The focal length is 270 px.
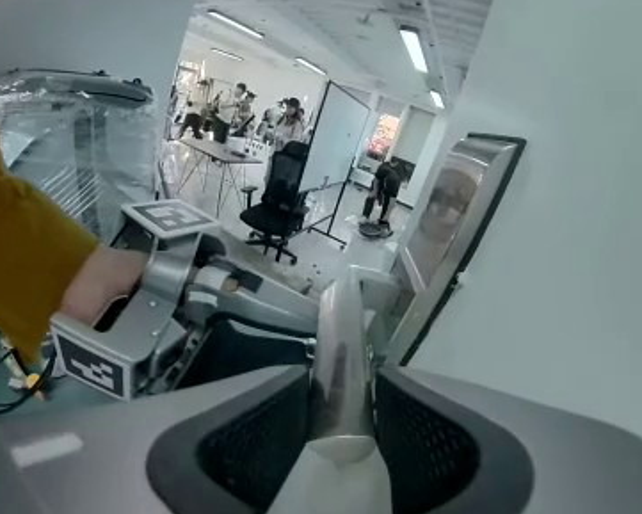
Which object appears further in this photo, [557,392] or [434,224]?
[434,224]

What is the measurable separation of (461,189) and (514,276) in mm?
72

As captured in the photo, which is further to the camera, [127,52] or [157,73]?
[157,73]

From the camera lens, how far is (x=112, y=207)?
81.9cm

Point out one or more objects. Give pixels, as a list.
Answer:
- lever (340, 328)

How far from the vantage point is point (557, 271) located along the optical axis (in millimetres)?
79

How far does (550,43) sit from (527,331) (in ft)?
0.505

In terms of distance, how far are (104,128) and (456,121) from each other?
3.185 ft

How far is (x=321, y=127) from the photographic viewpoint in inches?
75.33

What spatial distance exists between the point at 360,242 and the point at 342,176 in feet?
3.454

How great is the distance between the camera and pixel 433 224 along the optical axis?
182 millimetres

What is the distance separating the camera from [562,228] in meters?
0.080

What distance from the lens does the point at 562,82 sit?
0.084m

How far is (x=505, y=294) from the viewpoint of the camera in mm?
106

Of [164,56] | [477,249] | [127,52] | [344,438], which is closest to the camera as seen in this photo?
[344,438]

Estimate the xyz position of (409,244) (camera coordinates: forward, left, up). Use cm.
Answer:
(21.7, -7.4, 1.0)

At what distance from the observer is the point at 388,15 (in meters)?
2.113

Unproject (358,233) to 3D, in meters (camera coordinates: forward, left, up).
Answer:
(3.813, -0.534, 0.332)
